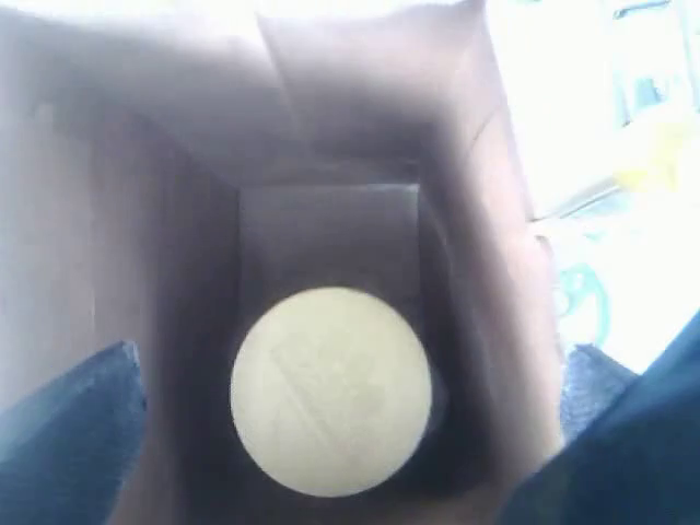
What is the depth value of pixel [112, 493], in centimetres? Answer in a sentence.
Pixel [112, 493] lies at roughly 10.5 centimetres from the camera.
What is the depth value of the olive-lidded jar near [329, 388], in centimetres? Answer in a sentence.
The olive-lidded jar near [329, 388] lies at roughly 25.0 centimetres from the camera.
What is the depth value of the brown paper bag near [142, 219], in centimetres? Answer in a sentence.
The brown paper bag near [142, 219] lies at roughly 25.5 centimetres from the camera.
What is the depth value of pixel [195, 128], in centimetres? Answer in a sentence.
Pixel [195, 128] lies at roughly 27.1 centimetres from the camera.
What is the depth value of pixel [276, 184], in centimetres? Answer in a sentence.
Pixel [276, 184] lies at roughly 40.4 centimetres from the camera.
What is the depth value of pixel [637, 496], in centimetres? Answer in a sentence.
Pixel [637, 496] lies at roughly 9.3 centimetres from the camera.
